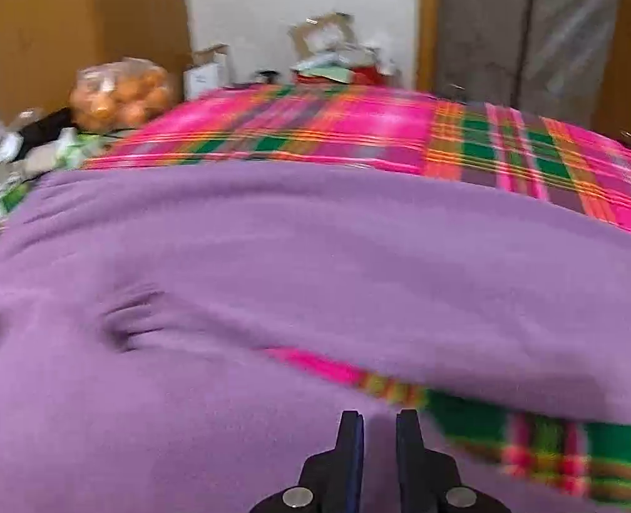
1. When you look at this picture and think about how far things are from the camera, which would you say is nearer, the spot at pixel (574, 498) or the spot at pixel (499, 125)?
the spot at pixel (574, 498)
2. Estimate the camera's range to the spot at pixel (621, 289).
~173 mm
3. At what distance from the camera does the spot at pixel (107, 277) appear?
~215 mm
